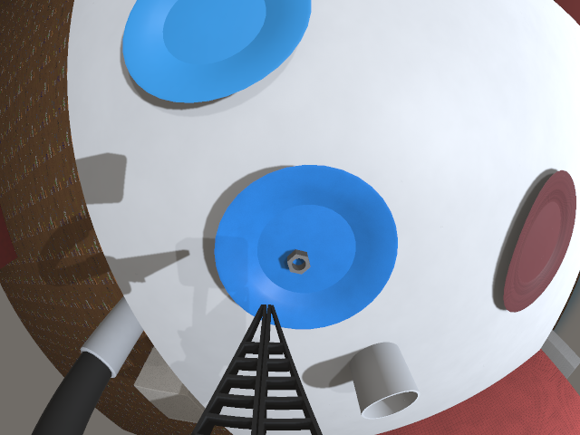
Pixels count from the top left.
What's the planar correction from the current tool axis to the plate seen at (316, 227)? Right 1.5 inches and up 0.1 inches.
How big is the sideways gap from the hand to the nut, and which way? Right 0.9 inches.
Camera view: the mug left or right of the gripper? Right.
If I want the fingers aimed exactly at the plate seen at (209, 44), how do I shift them without going forward? Left 2.2 inches and up 6.7 inches.
I'm teleoperating. How do I nudge the gripper in its own frame to get to pixel (207, 146)? Left 2.2 inches, up 3.0 inches and forward 4.2 inches.
how far in front of the tool tip is the plate seen at (316, 227), along the approach 3.8 inches.
Along the gripper's pointing direction, how far is the fingertip plane from the nut? 3.5 inches.
